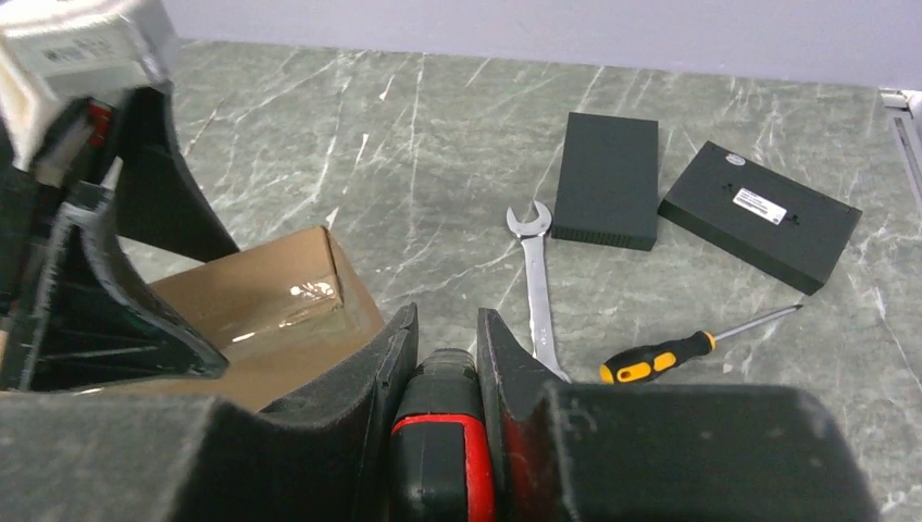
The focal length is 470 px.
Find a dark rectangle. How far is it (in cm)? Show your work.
Position in the image: (606, 187)
Endpoints: (560, 173), (657, 186)
Span in pixels = sqrt((657 - 560)^2 + (186 - 173)^2) = 98 px
Actual span ≈ 9.9 cm
Distance = focal length * actual span / span in pixels = 470 * 9.9 / 98 = 47.5 cm
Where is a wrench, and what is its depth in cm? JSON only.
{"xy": [530, 233], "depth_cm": 48.3}
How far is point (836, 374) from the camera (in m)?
0.398
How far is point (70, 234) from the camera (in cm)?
16.8
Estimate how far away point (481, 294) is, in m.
0.460
